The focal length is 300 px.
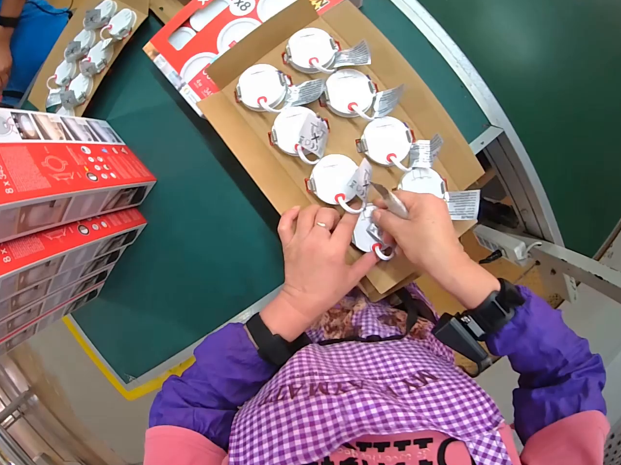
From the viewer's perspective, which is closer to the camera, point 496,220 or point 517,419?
point 517,419

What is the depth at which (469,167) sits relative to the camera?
13.94 inches

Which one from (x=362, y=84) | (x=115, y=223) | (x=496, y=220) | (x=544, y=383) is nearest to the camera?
(x=544, y=383)

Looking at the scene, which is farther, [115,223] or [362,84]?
[115,223]

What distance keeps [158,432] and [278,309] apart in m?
0.190

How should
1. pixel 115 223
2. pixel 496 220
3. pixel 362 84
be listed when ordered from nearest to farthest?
pixel 362 84 < pixel 115 223 < pixel 496 220

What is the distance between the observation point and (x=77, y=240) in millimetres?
304

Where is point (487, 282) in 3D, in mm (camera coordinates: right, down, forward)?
(175, 51, 255)

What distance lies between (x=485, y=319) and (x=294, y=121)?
309 mm

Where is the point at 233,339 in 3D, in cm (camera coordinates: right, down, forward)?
(-8.8, 12.3, 31.8)

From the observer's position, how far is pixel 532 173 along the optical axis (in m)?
0.433

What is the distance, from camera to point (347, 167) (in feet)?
1.179

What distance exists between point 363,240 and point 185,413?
0.294 meters

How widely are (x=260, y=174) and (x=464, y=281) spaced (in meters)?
0.262

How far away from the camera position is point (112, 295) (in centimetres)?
52.2

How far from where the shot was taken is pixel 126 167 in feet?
1.321

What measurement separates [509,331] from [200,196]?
0.475 metres

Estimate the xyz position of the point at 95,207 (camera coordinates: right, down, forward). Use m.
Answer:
(-0.298, -0.032, 0.336)

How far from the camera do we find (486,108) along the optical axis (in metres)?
0.408

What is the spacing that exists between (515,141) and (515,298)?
0.339 m

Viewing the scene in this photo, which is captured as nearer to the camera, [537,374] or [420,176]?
[537,374]

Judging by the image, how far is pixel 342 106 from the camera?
33.5cm

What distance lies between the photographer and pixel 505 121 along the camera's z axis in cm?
41.3
